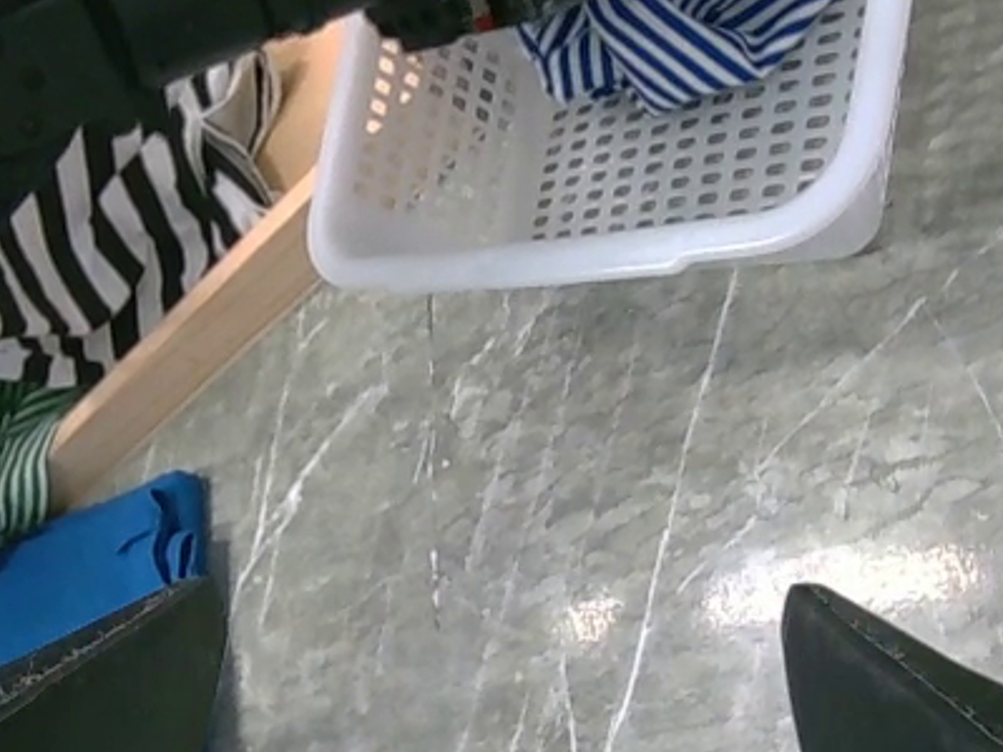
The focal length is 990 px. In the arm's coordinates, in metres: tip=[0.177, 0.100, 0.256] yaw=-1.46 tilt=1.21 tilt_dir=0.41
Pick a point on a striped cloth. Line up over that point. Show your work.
Striped cloth: at (710, 23)
Where the gripper would land: (975, 671)
Offset right in the image ≈ -0.067 m
Offset up in the image ≈ 0.267 m
Image right, in the arm's axes = (cos(yaw), sin(yaw)) = (cos(-1.46), sin(-1.46)) = (0.111, -0.994)
Image up, in the arm's axes = (-sin(yaw), cos(yaw)) = (0.994, 0.111)
Move = offset right · image right + offset up · image up = -0.067 · (0.111, -0.994) + 0.267 · (0.994, 0.111) = (0.258, 0.096) m
Target = tip + move = (0.177, 0.100) + (0.258, 0.096) = (0.435, 0.196) m
Length of the move = √(0.258² + 0.096²) = 0.275 m
Lined up before moving (within 0.02 m)? 0.275 ≥ 0.02, so no
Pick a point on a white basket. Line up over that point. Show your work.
White basket: at (458, 182)
Where the gripper would land: (975, 671)
Offset right in the image ≈ -0.206 m
Offset up in the image ≈ 0.241 m
Image right, in the arm's axes = (cos(yaw), sin(yaw)) = (cos(-1.46), sin(-1.46)) = (0.111, -0.994)
Image up, in the arm's axes = (-sin(yaw), cos(yaw)) = (0.994, 0.111)
Move = offset right · image right + offset up · image up = -0.206 · (0.111, -0.994) + 0.241 · (0.994, 0.111) = (0.217, 0.232) m
Target = tip + move = (0.177, 0.100) + (0.217, 0.232) = (0.394, 0.332) m
Length of the move = √(0.217² + 0.232²) = 0.318 m
Lined up before moving (within 0.02 m)? 0.318 ≥ 0.02, so no
